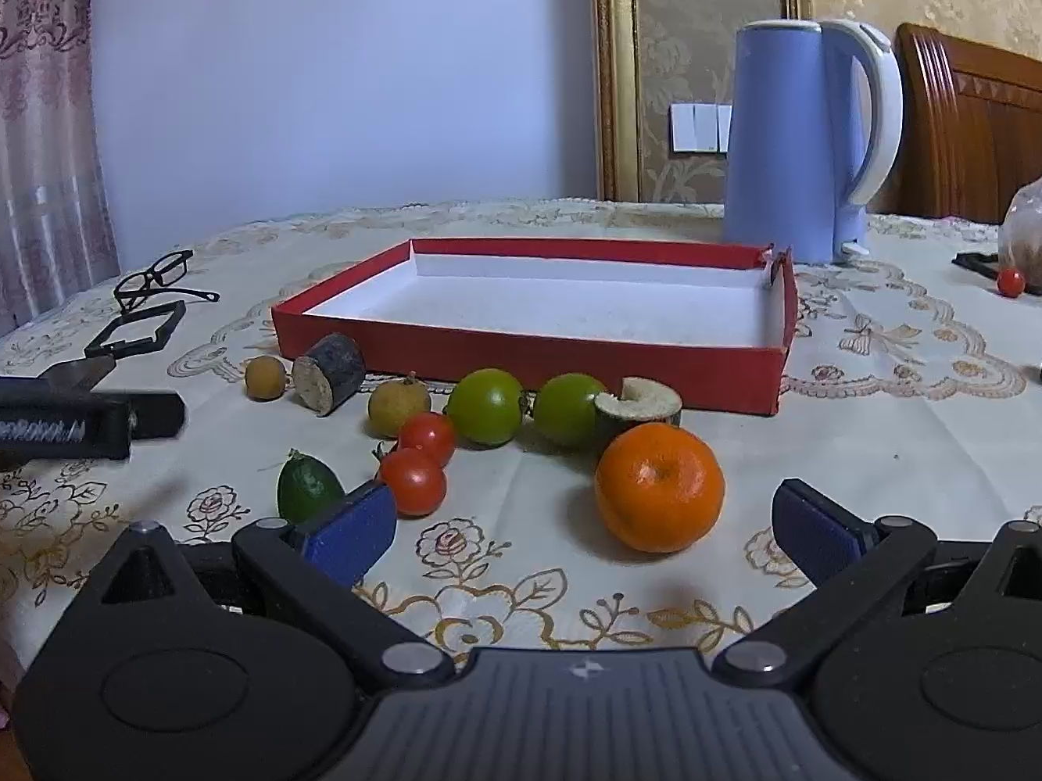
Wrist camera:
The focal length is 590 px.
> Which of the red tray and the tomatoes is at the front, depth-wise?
tomatoes
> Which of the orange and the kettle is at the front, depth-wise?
orange
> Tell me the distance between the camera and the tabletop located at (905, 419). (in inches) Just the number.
10.2
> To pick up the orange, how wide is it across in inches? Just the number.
1.7
